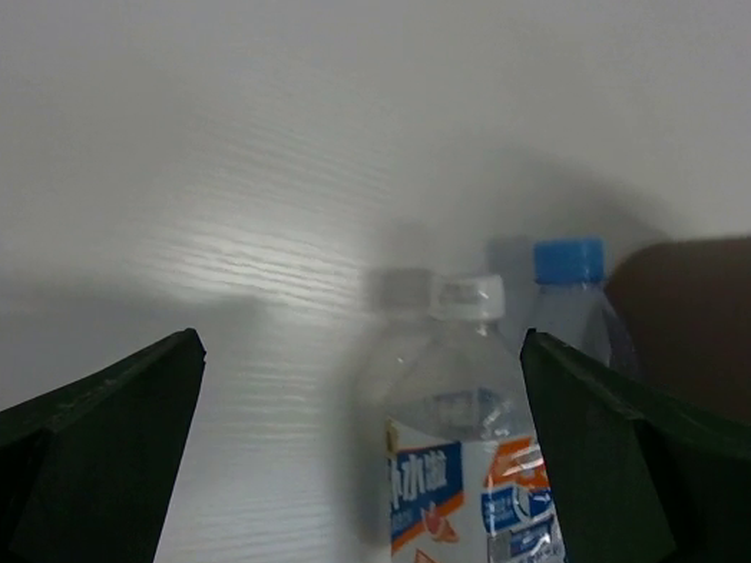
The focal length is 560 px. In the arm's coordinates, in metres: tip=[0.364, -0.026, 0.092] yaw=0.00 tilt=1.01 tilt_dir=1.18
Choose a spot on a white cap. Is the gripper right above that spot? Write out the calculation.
White cap: at (463, 297)
Going straight down, the gripper lands at: (256, 328)
Gap right in the image ≈ 0.074 m
Gap up in the image ≈ 0.012 m
Image right, in the arm's axes = (cos(yaw), sin(yaw)) = (cos(0.00), sin(0.00)) = (1.000, 0.000)
Image up, in the arm's axes = (-sin(yaw), cos(yaw)) = (0.000, 1.000)
Move = gap right · image right + gap up · image up = 0.074 · (1.000, 0.000) + 0.012 · (0.000, 1.000) = (0.074, 0.012) m
New position = tip + move = (0.364, -0.026) + (0.074, 0.012) = (0.438, -0.014) m
Length of the move = √(0.074² + 0.012²) = 0.075 m
Lined up (within 0.02 m)? 0.075 ≥ 0.02, so no
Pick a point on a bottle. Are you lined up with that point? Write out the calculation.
Bottle: at (473, 529)
Going straight down, the gripper lands at: (256, 328)
Gap right in the image ≈ 0.064 m
Gap up in the image ≈ -0.074 m
Image right, in the arm's axes = (cos(yaw), sin(yaw)) = (cos(0.00), sin(0.00)) = (1.000, 0.000)
Image up, in the arm's axes = (-sin(yaw), cos(yaw)) = (0.000, 1.000)
Move = gap right · image right + gap up · image up = 0.064 · (1.000, 0.000) + (-0.074) · (0.000, 1.000) = (0.064, -0.074) m
New position = tip + move = (0.364, -0.026) + (0.064, -0.074) = (0.428, -0.100) m
Length of the move = √(0.064² + (-0.074)²) = 0.098 m
Lined up (within 0.02 m)? 0.098 ≥ 0.02, so no
